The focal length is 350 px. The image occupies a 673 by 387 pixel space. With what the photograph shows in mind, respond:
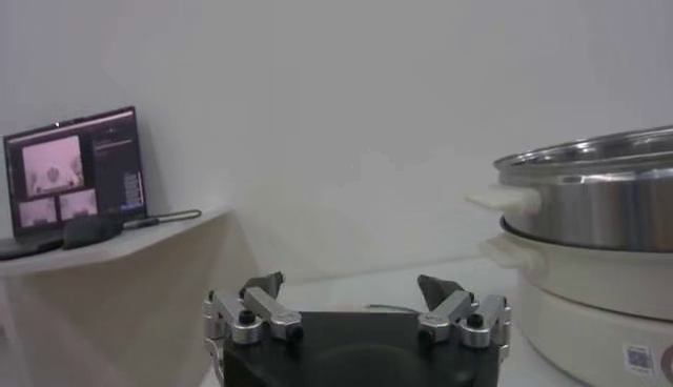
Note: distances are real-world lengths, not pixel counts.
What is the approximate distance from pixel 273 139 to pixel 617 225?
0.636 m

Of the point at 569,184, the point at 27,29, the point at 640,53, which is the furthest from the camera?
the point at 27,29

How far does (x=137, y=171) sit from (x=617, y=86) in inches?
39.53

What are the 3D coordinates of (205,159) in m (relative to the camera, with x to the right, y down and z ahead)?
(-0.308, -0.083, 0.802)

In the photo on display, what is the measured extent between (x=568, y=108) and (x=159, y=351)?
1.087 metres

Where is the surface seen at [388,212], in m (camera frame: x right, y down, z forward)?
(0.109, 0.038, 0.749)

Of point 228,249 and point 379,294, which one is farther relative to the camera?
point 228,249

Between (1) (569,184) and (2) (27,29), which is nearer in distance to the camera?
(1) (569,184)

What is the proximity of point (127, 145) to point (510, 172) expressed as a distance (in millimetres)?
796

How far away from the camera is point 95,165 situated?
31.61 inches

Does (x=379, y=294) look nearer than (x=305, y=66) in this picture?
Yes

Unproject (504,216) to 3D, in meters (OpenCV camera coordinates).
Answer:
(0.200, 0.025, 0.415)

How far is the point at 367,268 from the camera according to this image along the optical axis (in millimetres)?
764

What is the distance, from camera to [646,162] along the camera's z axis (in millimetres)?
258

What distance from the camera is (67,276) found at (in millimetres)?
897

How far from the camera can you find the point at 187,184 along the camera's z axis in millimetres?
817

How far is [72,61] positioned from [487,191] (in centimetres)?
97.5

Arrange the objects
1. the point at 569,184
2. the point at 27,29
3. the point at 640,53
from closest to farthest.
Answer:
the point at 569,184
the point at 640,53
the point at 27,29

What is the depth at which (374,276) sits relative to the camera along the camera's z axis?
0.738 meters

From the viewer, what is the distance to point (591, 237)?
0.951ft

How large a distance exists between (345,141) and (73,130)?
65.5 centimetres

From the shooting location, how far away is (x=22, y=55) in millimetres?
843

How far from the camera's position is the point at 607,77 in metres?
0.643
